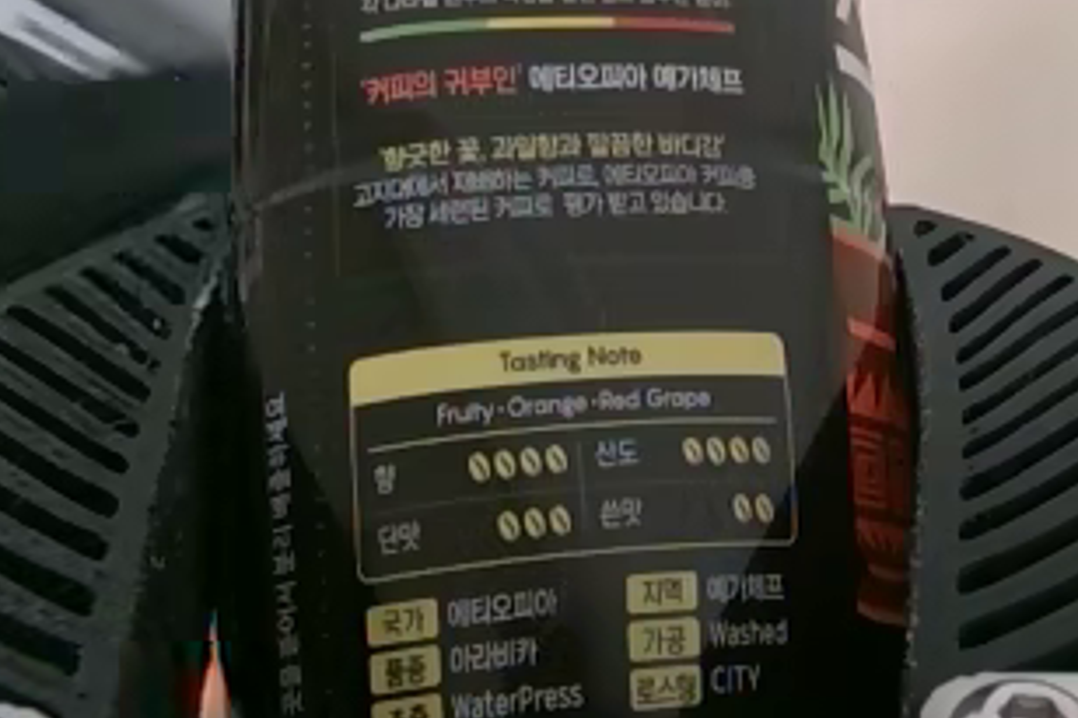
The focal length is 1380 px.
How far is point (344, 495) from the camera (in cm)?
9.3
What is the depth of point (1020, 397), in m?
0.095
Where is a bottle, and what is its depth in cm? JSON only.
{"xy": [575, 425], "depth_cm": 9.3}
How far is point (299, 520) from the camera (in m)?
0.094
